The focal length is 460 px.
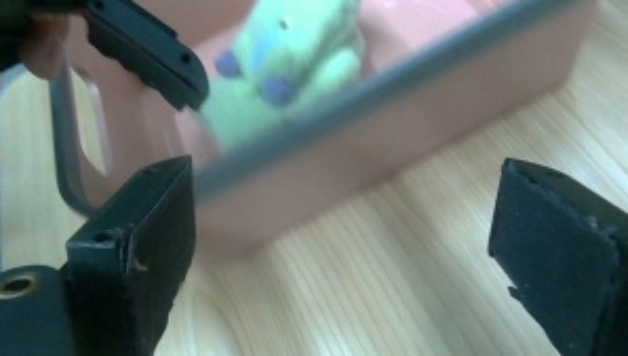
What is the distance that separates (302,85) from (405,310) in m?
0.13

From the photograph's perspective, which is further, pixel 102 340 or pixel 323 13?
pixel 323 13

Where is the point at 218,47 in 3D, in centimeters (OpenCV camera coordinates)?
(-7.1, -9.7, 33.6)

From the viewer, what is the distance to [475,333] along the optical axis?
204mm

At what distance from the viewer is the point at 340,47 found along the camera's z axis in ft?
0.81

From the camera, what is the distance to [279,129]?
0.17 meters

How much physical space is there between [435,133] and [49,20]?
172mm

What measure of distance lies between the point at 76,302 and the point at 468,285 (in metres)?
0.18

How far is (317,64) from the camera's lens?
244mm

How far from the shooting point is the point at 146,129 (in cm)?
30.7

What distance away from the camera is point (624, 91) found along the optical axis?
0.24 meters

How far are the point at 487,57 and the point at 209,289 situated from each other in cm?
17.9

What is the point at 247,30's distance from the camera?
266mm

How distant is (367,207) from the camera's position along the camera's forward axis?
0.24 meters

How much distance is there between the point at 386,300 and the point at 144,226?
0.554 feet

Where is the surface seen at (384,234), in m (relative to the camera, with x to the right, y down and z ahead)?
(0.036, 0.029, 0.236)

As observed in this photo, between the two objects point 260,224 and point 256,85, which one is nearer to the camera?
point 260,224

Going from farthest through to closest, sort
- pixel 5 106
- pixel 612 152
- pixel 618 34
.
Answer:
pixel 5 106, pixel 618 34, pixel 612 152

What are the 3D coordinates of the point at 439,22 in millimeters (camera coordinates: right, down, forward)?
(79, -99, 290)

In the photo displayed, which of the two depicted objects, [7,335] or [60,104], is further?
[60,104]

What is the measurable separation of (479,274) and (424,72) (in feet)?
0.33

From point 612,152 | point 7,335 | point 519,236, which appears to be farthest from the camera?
point 612,152

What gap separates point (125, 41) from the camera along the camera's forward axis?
12.6 centimetres
